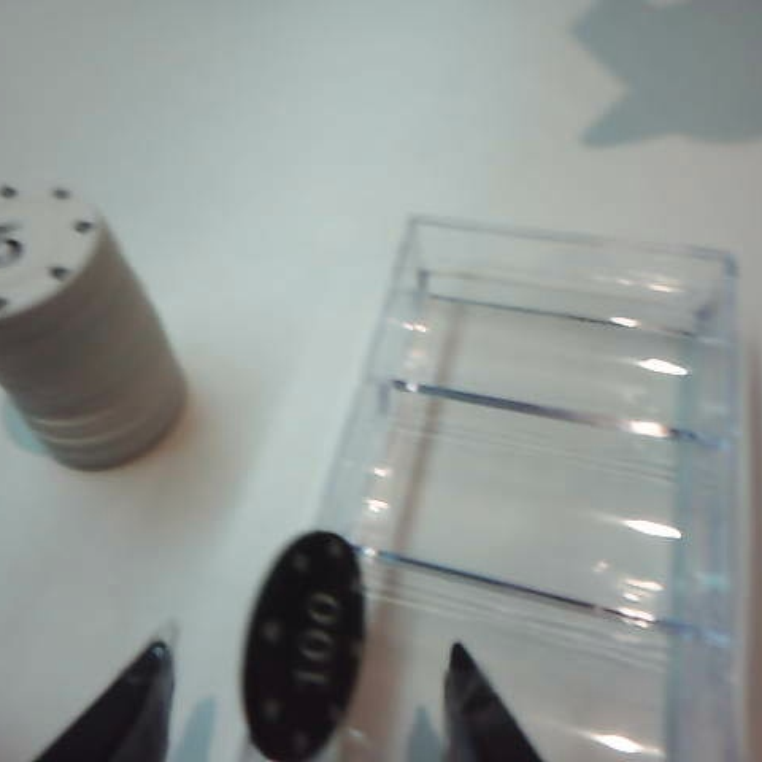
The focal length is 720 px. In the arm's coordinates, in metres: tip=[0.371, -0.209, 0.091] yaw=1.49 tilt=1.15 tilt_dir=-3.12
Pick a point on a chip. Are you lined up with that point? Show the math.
Chip: at (304, 642)
Spot straight below the gripper: (380, 745)
Offset right in the image ≈ -0.008 m
Offset up in the image ≈ 0.010 m
Image right, in the arm's axes = (cos(yaw), sin(yaw)) = (cos(1.49), sin(1.49)) = (0.081, 0.997)
Image up, in the arm's axes = (-sin(yaw), cos(yaw)) = (-0.997, 0.081)
Move = offset right × image right + offset up × image up = -0.008 × (0.081, 0.997) + 0.010 × (-0.997, 0.081) = (-0.011, -0.007) m
Goal = tip + move = (0.371, -0.209) + (-0.011, -0.007) = (0.360, -0.216) m
Length of the move = √((-0.011)² + (-0.007)²) = 0.013 m
Lined up (within 0.02 m)? 0.013 < 0.02, so yes
